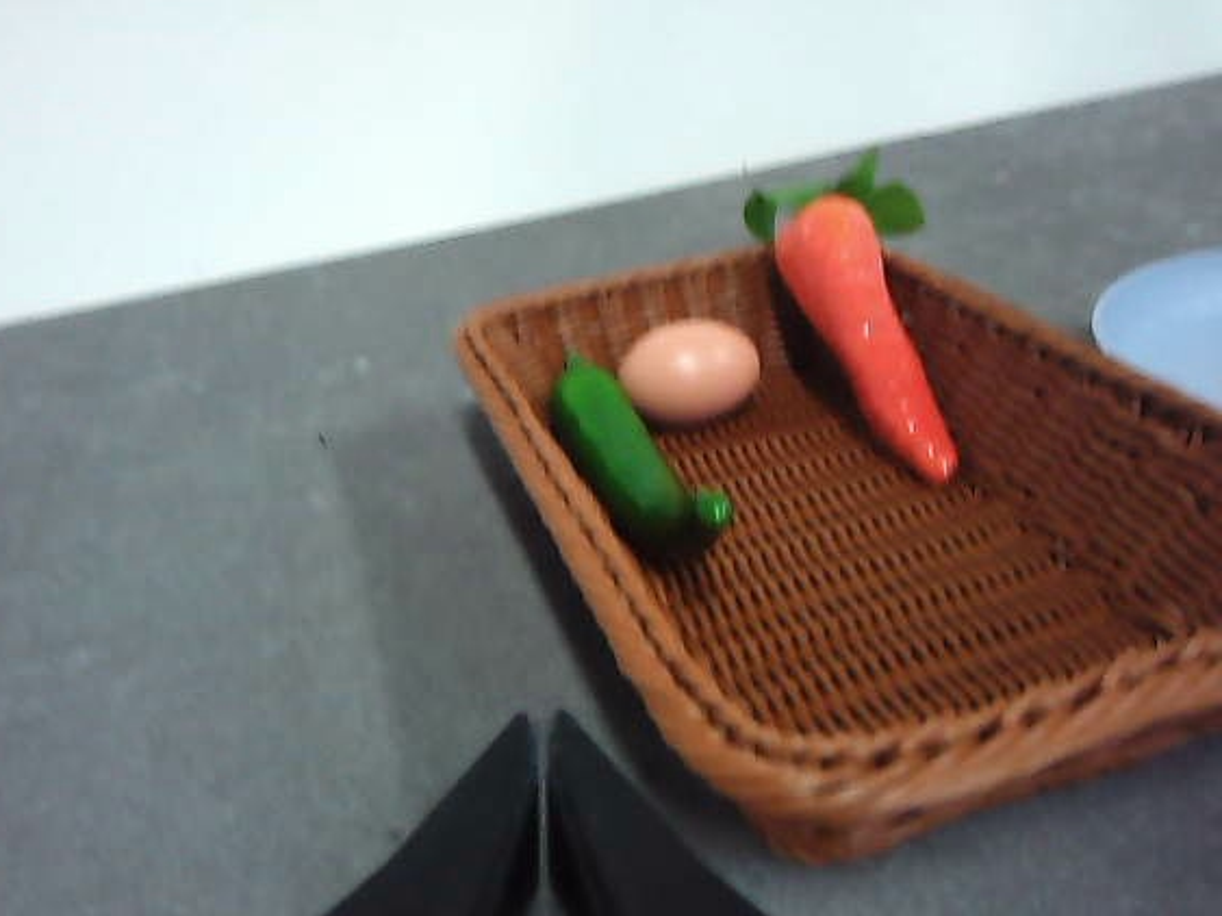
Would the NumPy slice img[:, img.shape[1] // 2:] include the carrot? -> yes
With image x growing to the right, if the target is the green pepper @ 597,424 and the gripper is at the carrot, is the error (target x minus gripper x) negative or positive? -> negative
